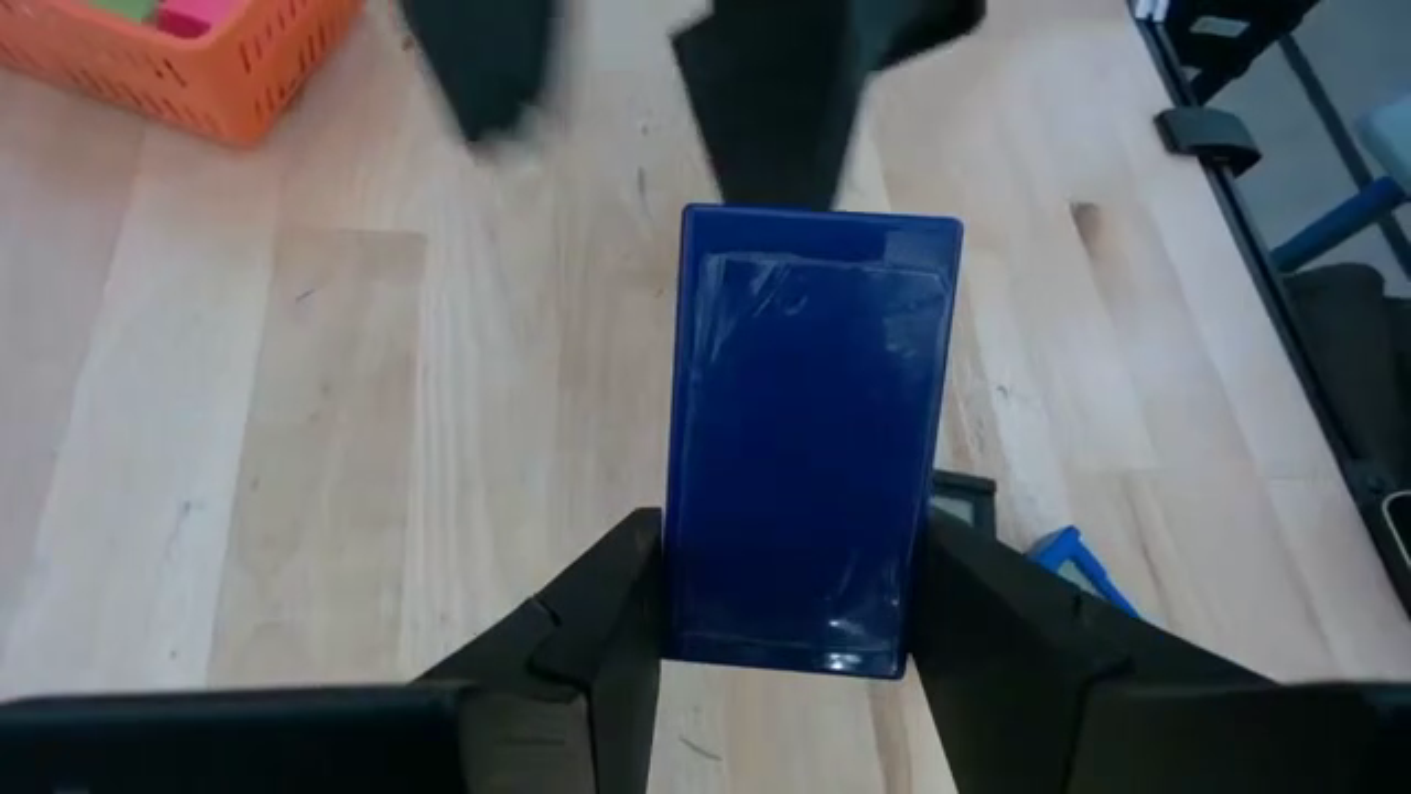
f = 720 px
From the image, the width of the blue flat rectangle is estimated at 3.2cm.
The length of the blue flat rectangle is about 5.7cm.
